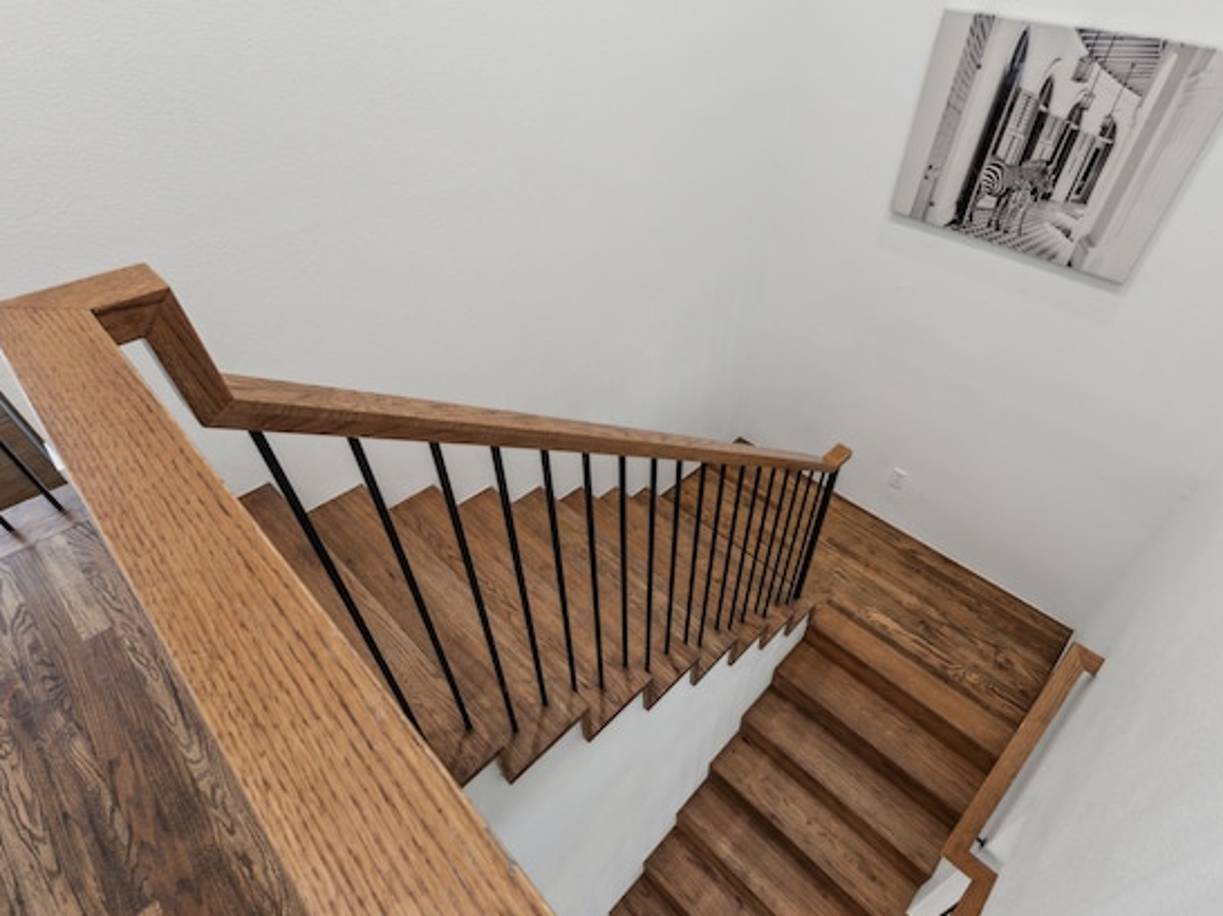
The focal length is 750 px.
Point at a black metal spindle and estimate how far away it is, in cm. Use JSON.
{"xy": [334, 574], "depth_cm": 146.3}
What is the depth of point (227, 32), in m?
2.069
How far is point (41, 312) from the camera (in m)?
1.428
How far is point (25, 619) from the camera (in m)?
1.849
